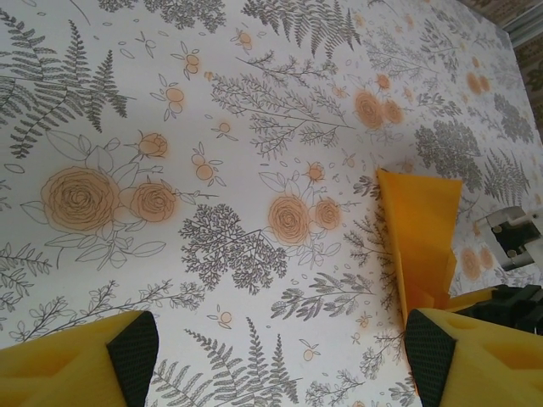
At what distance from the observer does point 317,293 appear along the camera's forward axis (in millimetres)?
265

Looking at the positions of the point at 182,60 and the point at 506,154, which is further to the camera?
the point at 506,154

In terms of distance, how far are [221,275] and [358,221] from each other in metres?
0.146

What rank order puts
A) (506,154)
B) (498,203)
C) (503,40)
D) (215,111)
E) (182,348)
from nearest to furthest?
(182,348)
(215,111)
(498,203)
(506,154)
(503,40)

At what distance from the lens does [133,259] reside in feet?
0.658

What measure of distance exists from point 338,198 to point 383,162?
3.33 inches

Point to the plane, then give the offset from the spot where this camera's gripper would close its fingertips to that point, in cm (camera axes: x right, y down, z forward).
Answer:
(421,238), offset (14.3, 0.0, 23.0)

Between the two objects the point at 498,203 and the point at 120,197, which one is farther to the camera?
the point at 498,203

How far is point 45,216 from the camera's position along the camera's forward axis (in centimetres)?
18.2

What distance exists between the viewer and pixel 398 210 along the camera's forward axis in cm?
32.7

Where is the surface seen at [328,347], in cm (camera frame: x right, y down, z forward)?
(4.3, 11.3, 25.9)

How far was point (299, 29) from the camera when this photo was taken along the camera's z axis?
33.3 centimetres

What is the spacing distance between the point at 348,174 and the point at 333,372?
0.174 metres

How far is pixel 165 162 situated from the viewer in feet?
0.742

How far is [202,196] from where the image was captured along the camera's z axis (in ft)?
0.768

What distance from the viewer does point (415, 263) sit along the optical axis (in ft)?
1.054

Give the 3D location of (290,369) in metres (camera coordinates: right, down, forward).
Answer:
(0.012, 0.119, 0.237)

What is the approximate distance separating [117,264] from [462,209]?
0.397 m
